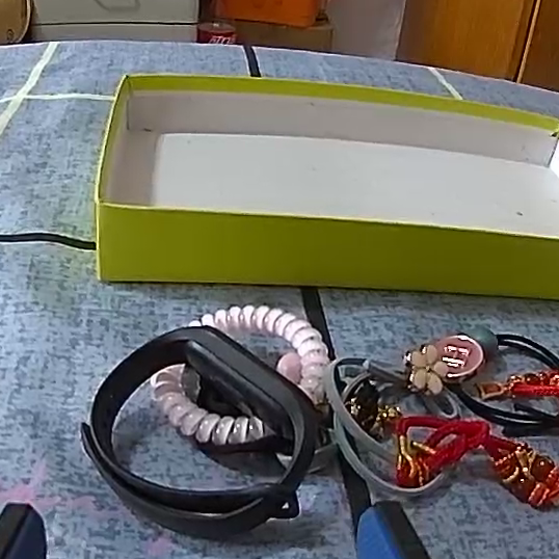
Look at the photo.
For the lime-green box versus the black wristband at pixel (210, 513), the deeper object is the lime-green box.
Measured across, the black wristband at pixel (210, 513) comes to 7cm.
